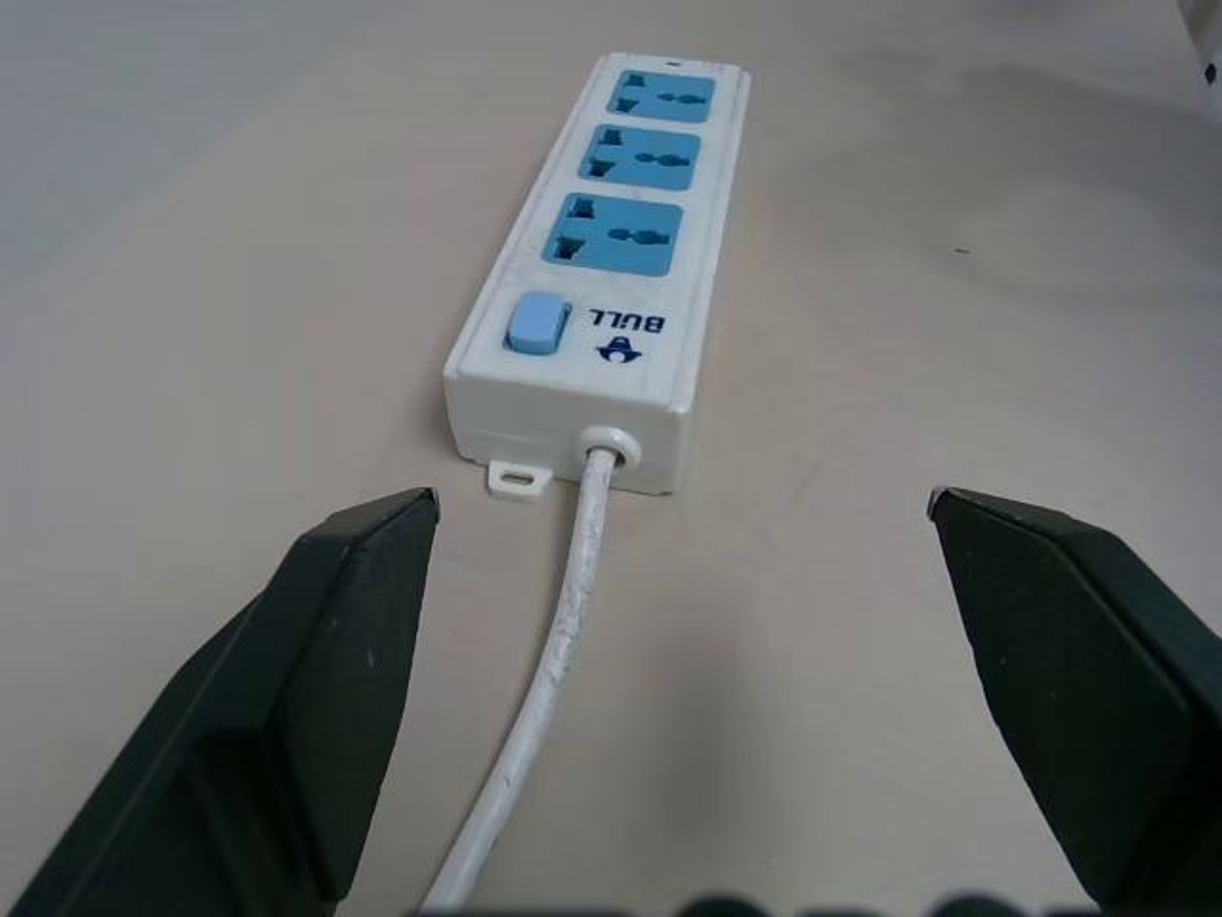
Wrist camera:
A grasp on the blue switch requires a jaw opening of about 0.5 inches.
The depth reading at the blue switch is 6.8 inches.
